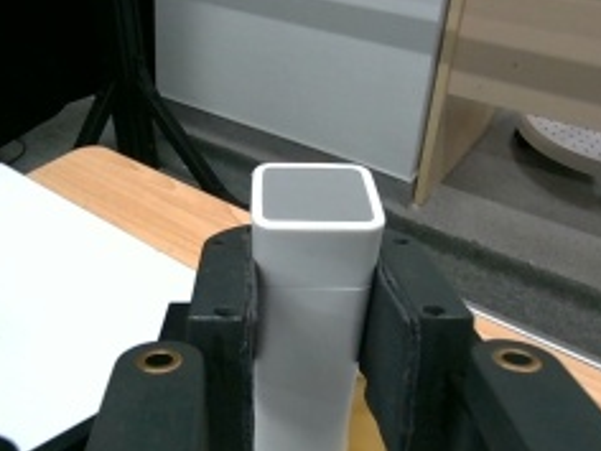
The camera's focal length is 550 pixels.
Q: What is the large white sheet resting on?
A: A wooden table.
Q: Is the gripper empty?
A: No, it's holding something.
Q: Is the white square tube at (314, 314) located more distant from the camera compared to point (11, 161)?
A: No.
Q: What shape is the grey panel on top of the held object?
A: A rounded square.
